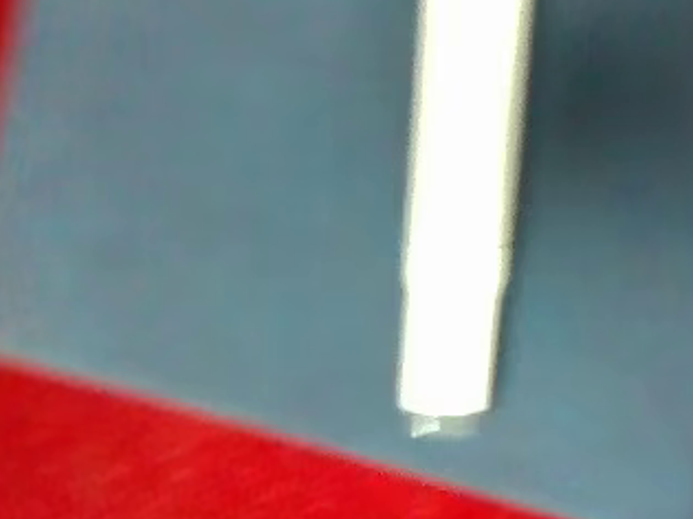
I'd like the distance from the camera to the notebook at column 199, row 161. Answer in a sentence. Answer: The estimated depth of the notebook at column 199, row 161 from the camera is 25.5 cm.
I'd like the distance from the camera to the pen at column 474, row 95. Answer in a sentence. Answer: The estimated depth of the pen at column 474, row 95 from the camera is 24.4 cm.
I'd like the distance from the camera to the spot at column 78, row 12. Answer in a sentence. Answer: The estimated depth of the spot at column 78, row 12 from the camera is 25.4 cm.
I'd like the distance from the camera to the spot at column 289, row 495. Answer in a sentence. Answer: The estimated depth of the spot at column 289, row 495 from the camera is 28.2 cm.
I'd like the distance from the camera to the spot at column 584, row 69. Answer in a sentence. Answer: The estimated depth of the spot at column 584, row 69 from the camera is 25.0 cm.
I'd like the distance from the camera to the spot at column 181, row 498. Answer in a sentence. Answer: The estimated depth of the spot at column 181, row 498 from the camera is 28.4 cm.
